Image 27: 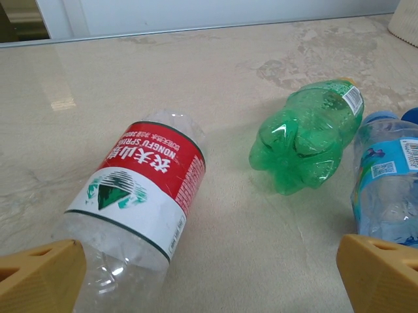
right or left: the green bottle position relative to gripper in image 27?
right
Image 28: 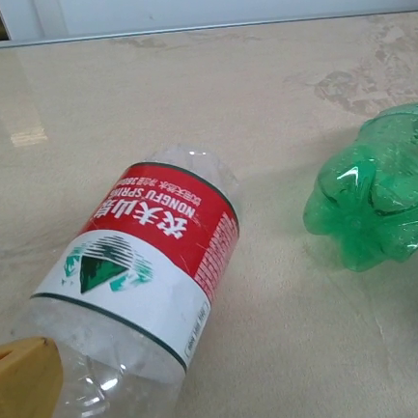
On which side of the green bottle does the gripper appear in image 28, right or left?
left
